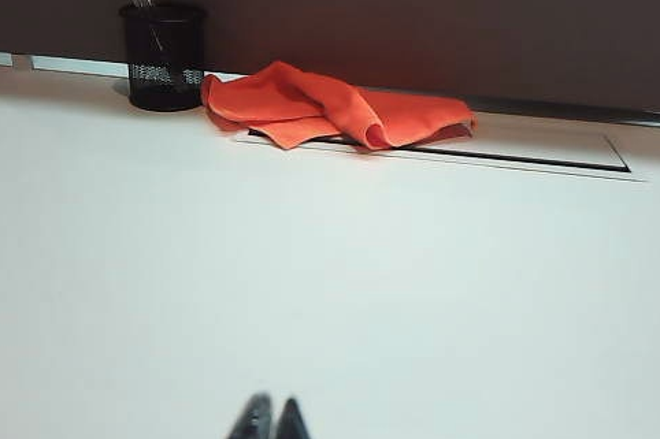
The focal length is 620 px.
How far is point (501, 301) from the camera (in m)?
0.40
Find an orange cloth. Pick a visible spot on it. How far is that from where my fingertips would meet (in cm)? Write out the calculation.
Where the fingertips would meet: at (275, 421), depth ≈ 9.5 cm
Orange cloth: at (295, 105), depth ≈ 67.1 cm
Forward = object depth − fingertip depth = 67.1 − 9.5 = 57.6 cm
Right of the fingertips ≈ -3.5 cm
Down from the fingertips ≈ -11.0 cm
Distance = √(forward² + right² + down²) = √(57.6² + (-3.5)² + (-11.0)²) = 58.7 cm
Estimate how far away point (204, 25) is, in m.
0.71
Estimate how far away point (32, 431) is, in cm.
29.1
